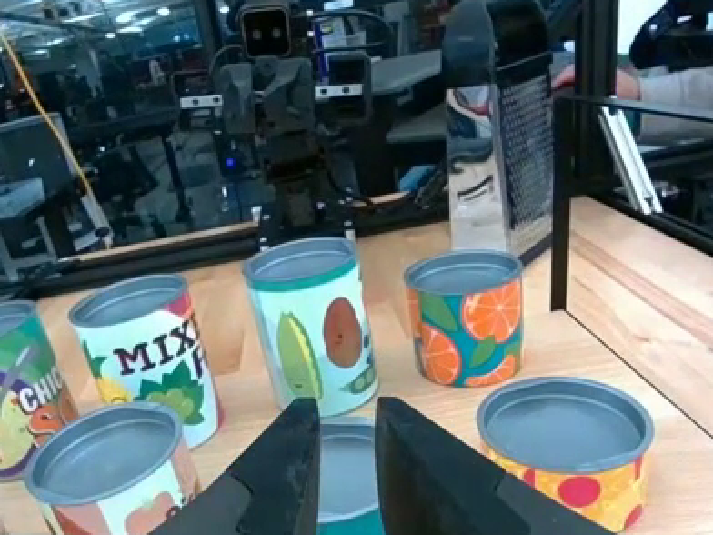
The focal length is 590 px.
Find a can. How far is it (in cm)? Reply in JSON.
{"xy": [302, 275], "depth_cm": 29.4}
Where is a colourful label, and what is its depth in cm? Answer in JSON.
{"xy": [144, 353], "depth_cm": 29.4}
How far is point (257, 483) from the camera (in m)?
0.071
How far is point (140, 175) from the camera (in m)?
3.403
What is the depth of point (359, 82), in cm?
54.0
